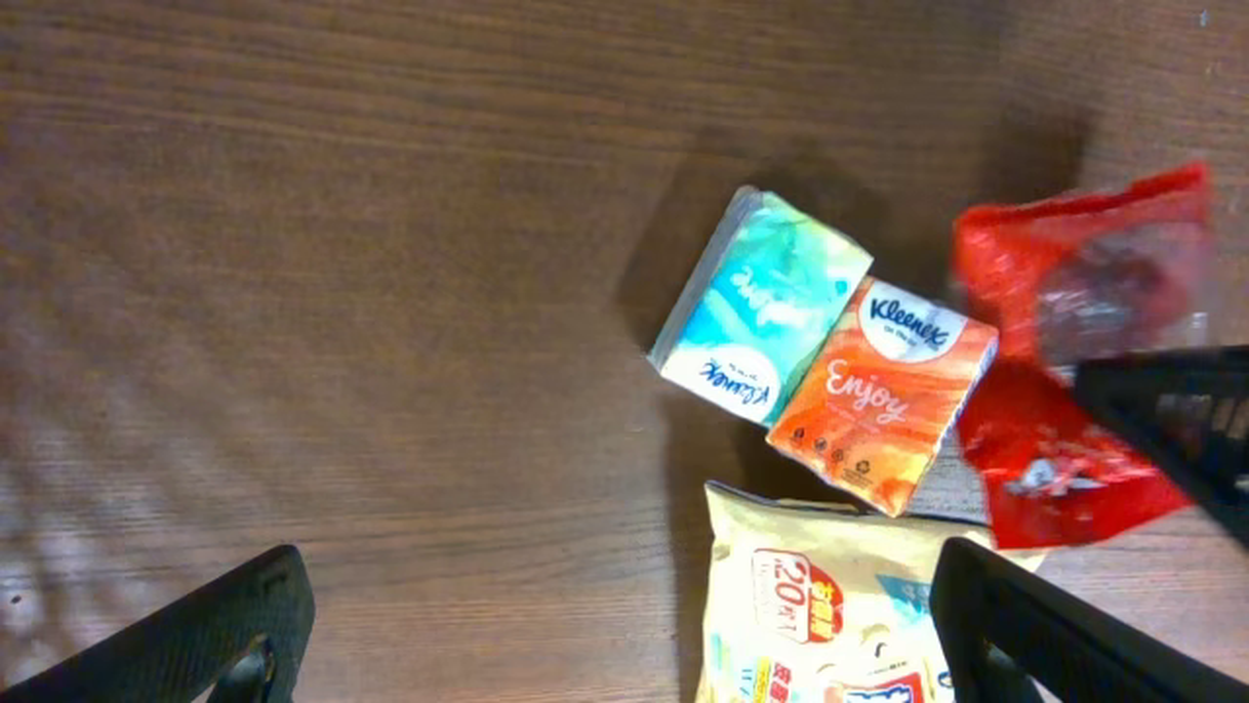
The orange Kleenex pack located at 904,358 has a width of 49 mm.
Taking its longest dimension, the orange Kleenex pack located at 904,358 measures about 72 mm.
